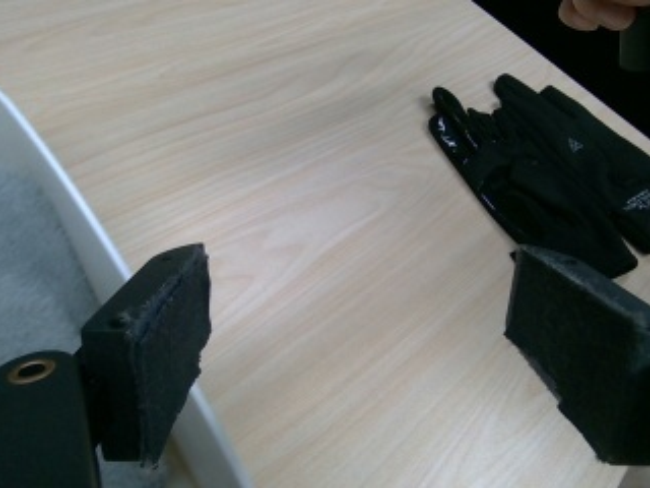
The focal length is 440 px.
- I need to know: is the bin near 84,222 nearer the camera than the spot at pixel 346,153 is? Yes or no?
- Yes.
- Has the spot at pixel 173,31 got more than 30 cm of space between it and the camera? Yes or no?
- Yes.
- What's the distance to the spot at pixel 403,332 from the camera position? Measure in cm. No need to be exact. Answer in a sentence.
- The spot at pixel 403,332 has a depth from the camera of 28 cm.
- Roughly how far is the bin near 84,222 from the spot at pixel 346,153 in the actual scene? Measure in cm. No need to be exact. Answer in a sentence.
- A straight line from the bin near 84,222 to the spot at pixel 346,153 would be 22 cm long.
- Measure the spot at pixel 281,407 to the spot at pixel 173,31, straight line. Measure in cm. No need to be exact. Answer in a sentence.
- In the real scene, the spot at pixel 281,407 and the spot at pixel 173,31 are separated by 33 cm, point to point.
